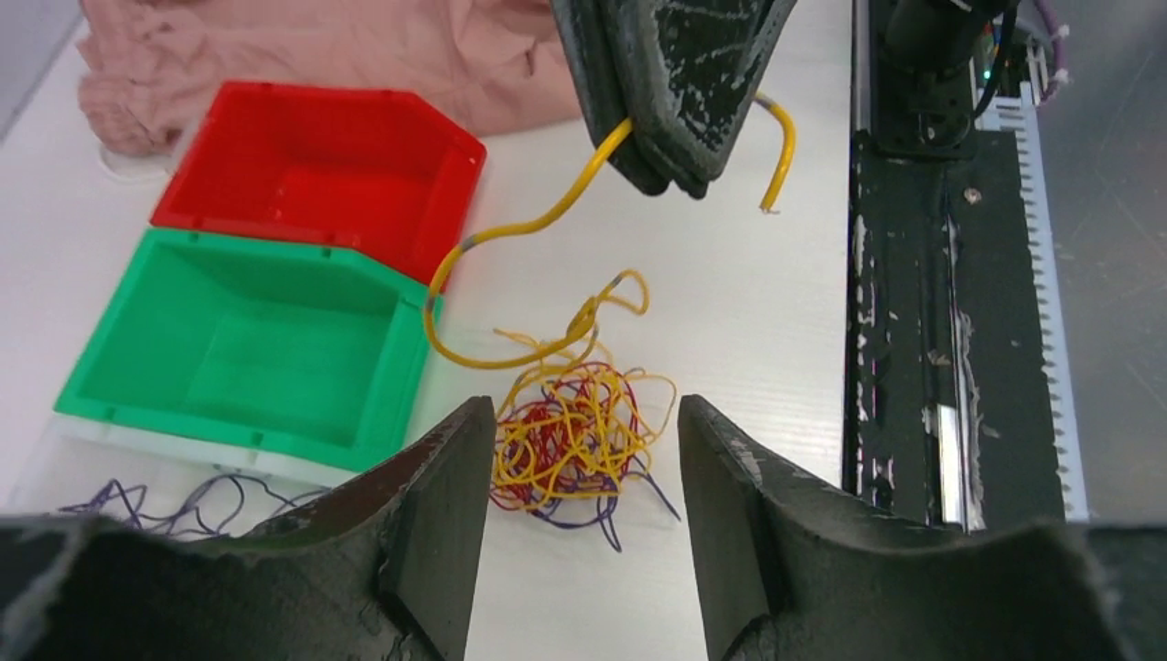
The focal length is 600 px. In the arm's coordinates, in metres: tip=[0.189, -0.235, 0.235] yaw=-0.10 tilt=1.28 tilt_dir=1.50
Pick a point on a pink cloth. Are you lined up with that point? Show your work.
Pink cloth: pixel (468, 51)
Going straight down, the gripper lands at: (628, 506)
Gap right in the image ≈ -0.108 m
Gap up in the image ≈ 0.330 m
Image right, in the arm's axes = (cos(yaw), sin(yaw)) = (cos(-0.10), sin(-0.10)) = (0.995, -0.100)
Image up, in the arm's axes = (-sin(yaw), cos(yaw)) = (0.100, 0.995)
Move = gap right × image right + gap up × image up = -0.108 × (0.995, -0.100) + 0.330 × (0.100, 0.995) = (-0.074, 0.339) m
Target = tip + move = (0.189, -0.235) + (-0.074, 0.339) = (0.115, 0.104) m
Distance to move = √((-0.074)² + 0.339²) = 0.347 m
Lined up (within 0.02 m)? 0.347 ≥ 0.02, so no
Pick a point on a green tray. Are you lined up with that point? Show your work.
Green tray: pixel (256, 350)
Going straight down, the gripper lands at: (628, 506)
Gap right in the image ≈ -0.256 m
Gap up in the image ≈ 0.109 m
Image right, in the arm's axes = (cos(yaw), sin(yaw)) = (cos(-0.10), sin(-0.10)) = (0.995, -0.100)
Image up, in the arm's axes = (-sin(yaw), cos(yaw)) = (0.100, 0.995)
Move = gap right × image right + gap up × image up = -0.256 × (0.995, -0.100) + 0.109 × (0.100, 0.995) = (-0.244, 0.134) m
Target = tip + move = (0.189, -0.235) + (-0.244, 0.134) = (-0.055, -0.101) m
Distance to move = √((-0.244)² + 0.134²) = 0.278 m
Lined up (within 0.02 m)? 0.278 ≥ 0.02, so no
